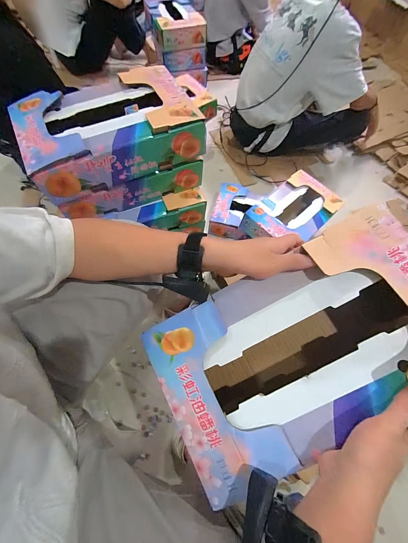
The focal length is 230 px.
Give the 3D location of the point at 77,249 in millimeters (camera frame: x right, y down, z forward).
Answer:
(-188, -30, 332)

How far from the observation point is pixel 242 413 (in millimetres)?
311

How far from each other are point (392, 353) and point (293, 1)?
149.5 cm

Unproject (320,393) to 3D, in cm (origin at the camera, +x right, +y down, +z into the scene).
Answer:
(14.9, 15.9, 29.6)

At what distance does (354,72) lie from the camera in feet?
3.473

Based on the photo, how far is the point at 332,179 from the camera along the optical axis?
4.854 feet

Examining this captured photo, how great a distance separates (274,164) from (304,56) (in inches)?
18.73

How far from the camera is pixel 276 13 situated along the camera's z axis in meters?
1.100

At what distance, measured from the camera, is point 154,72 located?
627mm

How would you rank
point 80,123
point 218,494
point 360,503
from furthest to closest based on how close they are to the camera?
point 80,123 → point 218,494 → point 360,503

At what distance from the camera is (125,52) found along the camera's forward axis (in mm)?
1885

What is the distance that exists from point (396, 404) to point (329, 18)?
4.675 feet

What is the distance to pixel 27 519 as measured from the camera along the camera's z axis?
22.4 cm

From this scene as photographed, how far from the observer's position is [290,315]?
1.072 feet

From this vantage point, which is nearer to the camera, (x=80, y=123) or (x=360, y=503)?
(x=360, y=503)

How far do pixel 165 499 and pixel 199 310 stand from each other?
29.8 centimetres

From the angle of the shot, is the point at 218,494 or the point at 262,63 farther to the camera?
the point at 262,63

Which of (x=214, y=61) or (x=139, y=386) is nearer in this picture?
(x=139, y=386)

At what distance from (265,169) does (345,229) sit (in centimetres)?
122.7

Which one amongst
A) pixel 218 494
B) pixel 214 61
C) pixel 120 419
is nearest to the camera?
pixel 218 494

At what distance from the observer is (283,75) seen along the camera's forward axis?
1114 millimetres

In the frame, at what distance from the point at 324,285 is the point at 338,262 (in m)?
0.036

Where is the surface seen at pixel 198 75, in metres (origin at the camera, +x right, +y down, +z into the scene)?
(-0.044, -1.289, 1.560)
